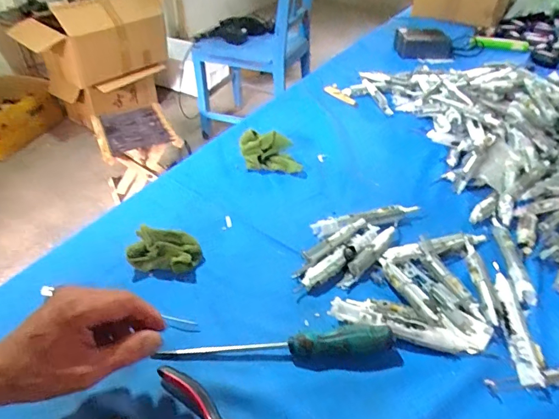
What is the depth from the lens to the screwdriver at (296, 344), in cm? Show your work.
Edges: (153, 358), (393, 334)
Physical size across the line of sight ~ 25.3 cm
Size in pixels = sqrt((393 - 153)**2 + (358 - 334)**2) = 241 px
Focal length ~ 420 px
Depth = focal length * physical size / size in pixels = 420 * 25.3 / 241 = 44.1 cm
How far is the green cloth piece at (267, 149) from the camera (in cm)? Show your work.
Edges: (243, 158), (300, 164)
Physical size across the line of sight ~ 9.9 cm
Size in pixels = sqrt((300 - 243)**2 + (164 - 158)**2) = 57 px
Depth = focal length * physical size / size in pixels = 420 * 9.9 / 57 = 72.9 cm
